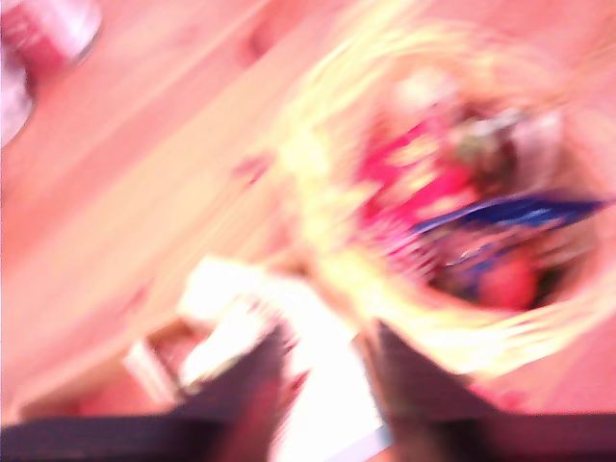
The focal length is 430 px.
Operator: Please determine how far apart the spot at pixel x=348, y=335 and the spot at pixel x=35, y=400 are.
[A] 19.8 cm [B] 10.2 cm [C] 5.2 cm
Robot: [A] 19.8 cm
Operator: Please determine how far apart the spot at pixel x=483, y=198 and the spot at pixel x=146, y=166 are.
[A] 10.8 cm [B] 28.1 cm [C] 6.6 cm [D] 17.4 cm
Robot: [B] 28.1 cm
Operator: Please determine how far apart the spot at pixel x=306, y=176 and the spot at pixel x=438, y=227 are.
[A] 12.6 cm [B] 8.7 cm
Robot: [B] 8.7 cm
Operator: Need to know the nearer one: the spot at pixel x=438, y=227 or the spot at pixel x=514, y=389.
[A] the spot at pixel x=514, y=389 [B] the spot at pixel x=438, y=227
Robot: [B] the spot at pixel x=438, y=227
Operator: Which is nearer to us in this shot, the spot at pixel x=146, y=166 or the spot at pixel x=35, y=400?
[A] the spot at pixel x=35, y=400 [B] the spot at pixel x=146, y=166
Robot: [A] the spot at pixel x=35, y=400
Operator: Which is nearer to us in this shot, the spot at pixel x=306, y=176 or the spot at pixel x=483, y=198?
[A] the spot at pixel x=306, y=176 [B] the spot at pixel x=483, y=198
Robot: [A] the spot at pixel x=306, y=176
Operator: In this picture, how far from the camera is the spot at pixel x=348, y=335?
[A] 17.6 cm [B] 6.1 cm [C] 10.3 cm [D] 29.9 cm
Robot: [D] 29.9 cm
